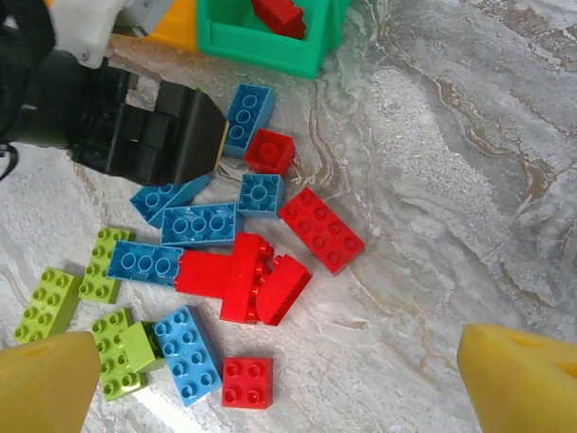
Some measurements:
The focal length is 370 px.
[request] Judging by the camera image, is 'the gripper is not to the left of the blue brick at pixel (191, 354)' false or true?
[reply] true
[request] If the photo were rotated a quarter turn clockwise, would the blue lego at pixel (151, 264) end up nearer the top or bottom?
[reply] top
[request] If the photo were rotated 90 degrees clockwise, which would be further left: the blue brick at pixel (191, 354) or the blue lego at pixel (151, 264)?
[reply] the blue brick
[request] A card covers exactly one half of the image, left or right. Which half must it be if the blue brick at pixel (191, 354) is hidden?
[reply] left
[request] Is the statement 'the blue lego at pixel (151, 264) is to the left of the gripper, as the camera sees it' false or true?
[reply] true
